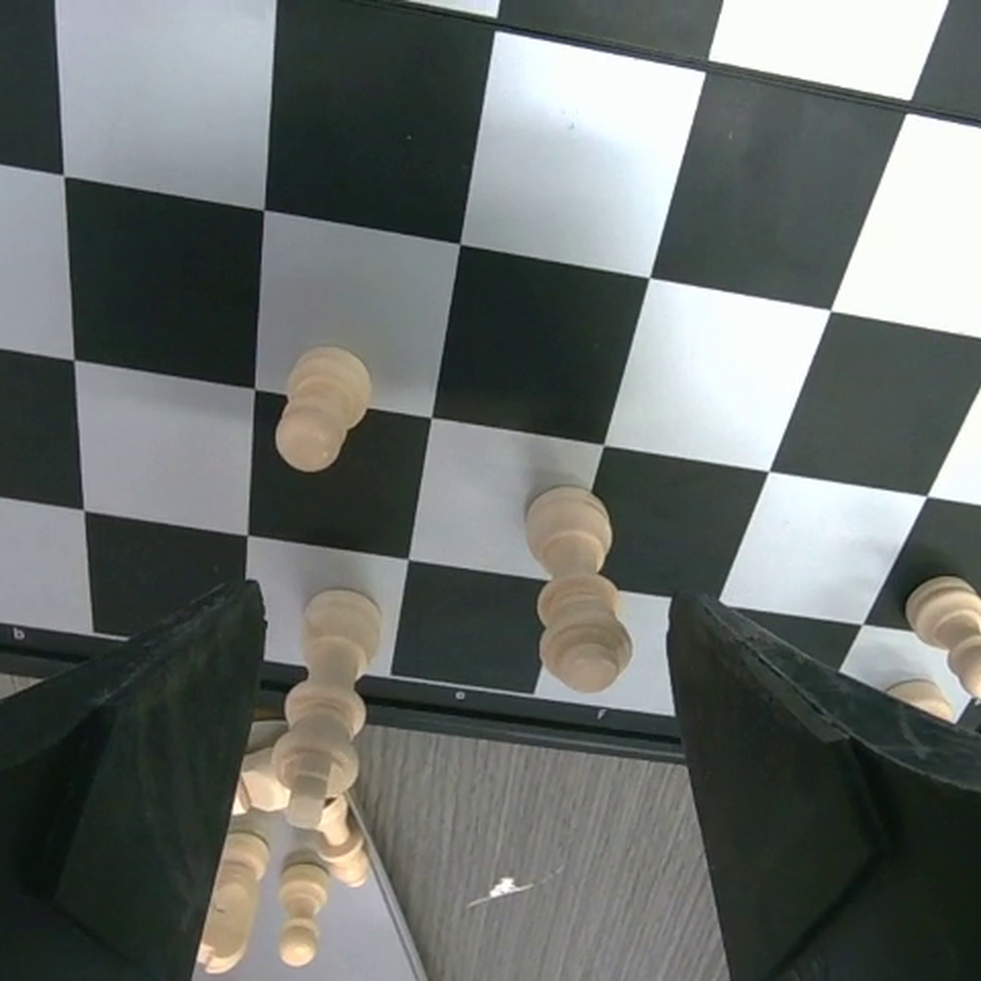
Prompt: Can you estimate how wide the toppled pawn seen at (330, 377) actually is?
Response: About 1.4 cm

Prompt: How far does the dozen pale beige wooden chessmen seen at (583, 644) lie from the point of view of this shot?
Response: About 15.0 cm

Prompt: What distance is the toppled pawn seen at (330, 377) from the camera at?
Response: About 16.5 cm

Prompt: What depth would a depth sensor at the camera report for the board seen at (769, 274)?
Response: About 16.3 cm

